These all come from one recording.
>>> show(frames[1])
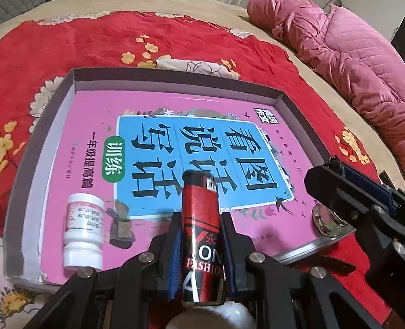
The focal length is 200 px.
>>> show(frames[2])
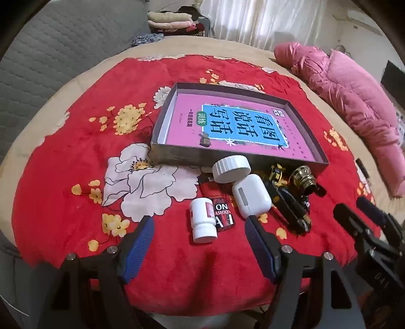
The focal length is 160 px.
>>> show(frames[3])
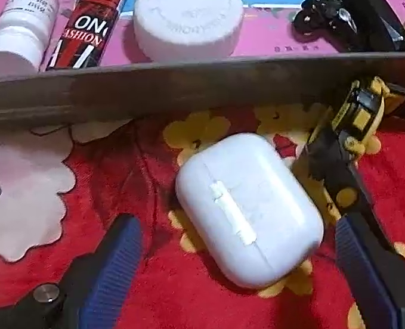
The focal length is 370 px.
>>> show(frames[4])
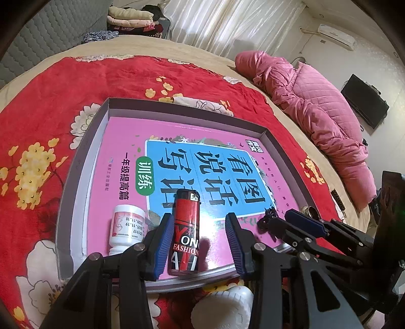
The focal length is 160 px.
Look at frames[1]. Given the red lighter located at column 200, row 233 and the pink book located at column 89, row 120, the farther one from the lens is the pink book.
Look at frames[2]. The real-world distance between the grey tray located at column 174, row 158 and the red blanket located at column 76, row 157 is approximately 17.1cm.
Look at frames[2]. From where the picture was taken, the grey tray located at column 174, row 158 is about 21.1cm away.
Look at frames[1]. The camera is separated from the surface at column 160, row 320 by 10.5cm.
